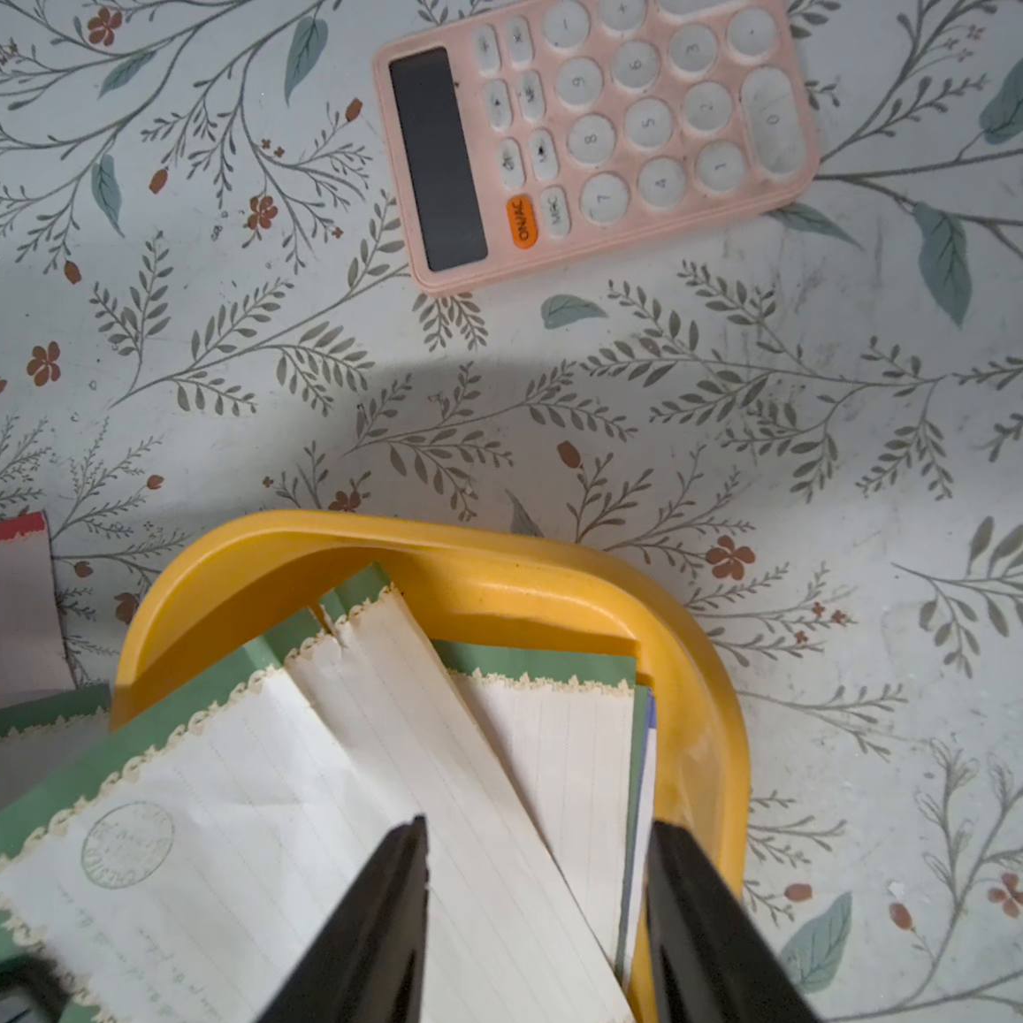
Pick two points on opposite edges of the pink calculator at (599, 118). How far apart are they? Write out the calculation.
Physical size ≈ 14.0 cm
Edge pixels: (393, 170), (798, 68)
Size in the image = √((798 - 393)² + (170 - 68)²) = 418 px
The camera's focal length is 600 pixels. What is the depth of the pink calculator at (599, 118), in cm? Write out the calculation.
Distance = focal length × physical size / size in the image = 600 × 14.0 / 418 = 20.1 cm
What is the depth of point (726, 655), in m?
0.20
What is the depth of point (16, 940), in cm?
14.1
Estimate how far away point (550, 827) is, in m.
0.19
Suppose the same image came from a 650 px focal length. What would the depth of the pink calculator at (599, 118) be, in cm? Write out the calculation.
Distance = focal length × physical size / size in the image = 650 × 14.0 / 418 = 21.8 cm
